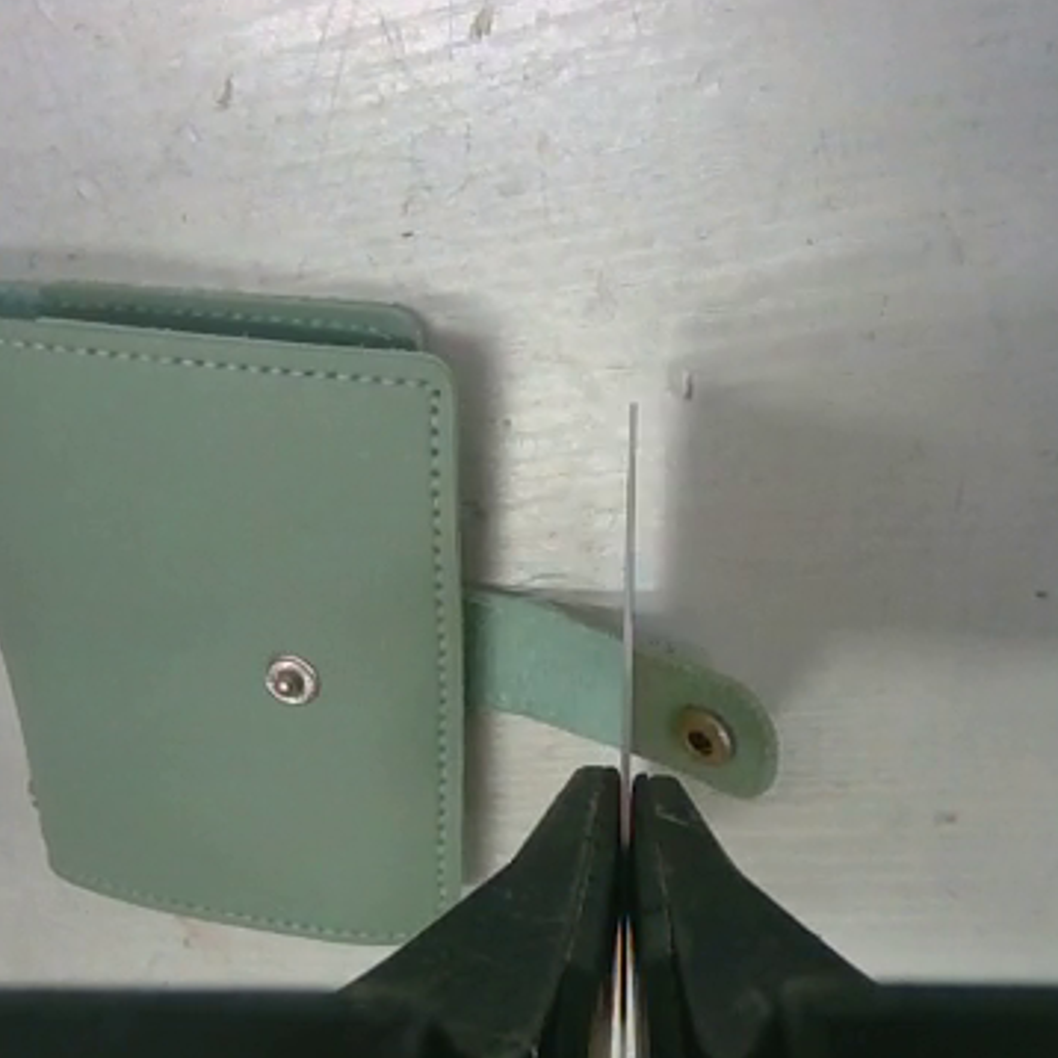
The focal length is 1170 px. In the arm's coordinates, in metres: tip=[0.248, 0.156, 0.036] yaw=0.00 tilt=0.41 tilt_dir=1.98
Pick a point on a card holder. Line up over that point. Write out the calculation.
Card holder: pixel (249, 642)
Where the gripper would land: (665, 664)
Gap right in the picture ≈ -0.062 m
Gap up in the picture ≈ 0.004 m
Picture right, in the arm's axes = (cos(yaw), sin(yaw)) = (cos(0.00), sin(0.00)) = (1.000, 0.000)
Picture up, in the arm's axes = (-sin(yaw), cos(yaw)) = (0.000, 1.000)
Move = gap right × picture right + gap up × picture up = -0.062 × (1.000, 0.000) + 0.004 × (0.000, 1.000) = (-0.062, 0.004) m
New position = tip + move = (0.248, 0.156) + (-0.062, 0.004) = (0.186, 0.160) m
Length of the move = √((-0.062)² + 0.004²) = 0.062 m
Lined up already (within 0.02 m)? 0.062 ≥ 0.02, so no
